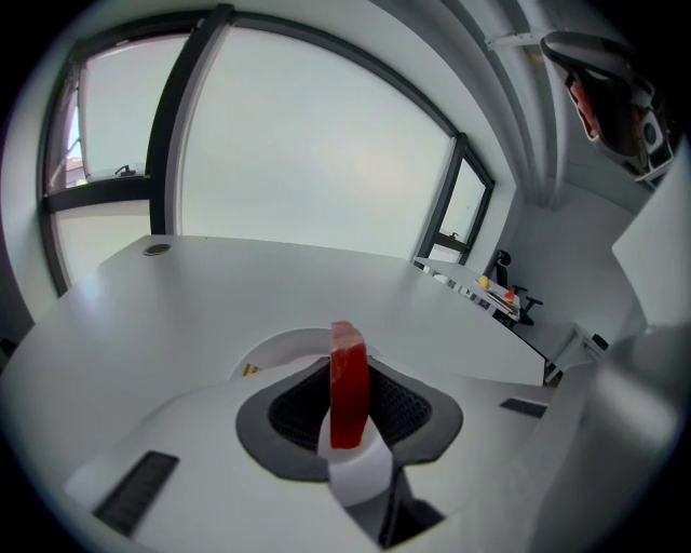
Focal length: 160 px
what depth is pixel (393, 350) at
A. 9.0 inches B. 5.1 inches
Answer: A. 9.0 inches
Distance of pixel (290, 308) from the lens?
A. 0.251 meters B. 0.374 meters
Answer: A. 0.251 meters
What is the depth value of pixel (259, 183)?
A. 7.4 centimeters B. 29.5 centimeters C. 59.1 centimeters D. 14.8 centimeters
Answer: C. 59.1 centimeters
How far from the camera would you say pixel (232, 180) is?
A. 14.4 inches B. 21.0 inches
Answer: B. 21.0 inches
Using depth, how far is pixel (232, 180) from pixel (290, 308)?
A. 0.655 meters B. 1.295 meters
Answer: A. 0.655 meters
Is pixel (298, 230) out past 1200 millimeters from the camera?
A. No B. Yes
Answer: A. No
